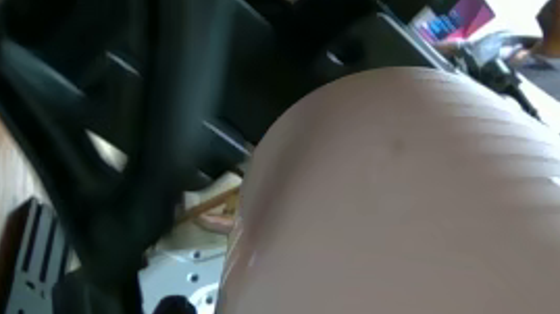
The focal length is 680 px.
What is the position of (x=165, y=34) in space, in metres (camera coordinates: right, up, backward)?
(-0.017, 0.018, -0.095)

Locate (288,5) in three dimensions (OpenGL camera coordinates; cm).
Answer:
(0.2, 3.7, -16.3)

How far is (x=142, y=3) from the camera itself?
0.329ft

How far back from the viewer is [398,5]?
169mm

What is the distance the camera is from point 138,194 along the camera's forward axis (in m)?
0.089

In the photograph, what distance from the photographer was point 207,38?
9.6 centimetres

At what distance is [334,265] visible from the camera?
0.235ft

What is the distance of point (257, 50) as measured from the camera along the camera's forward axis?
0.163 m

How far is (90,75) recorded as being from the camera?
128mm

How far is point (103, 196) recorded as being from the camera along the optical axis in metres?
0.094

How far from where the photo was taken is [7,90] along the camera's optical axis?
4.62 inches
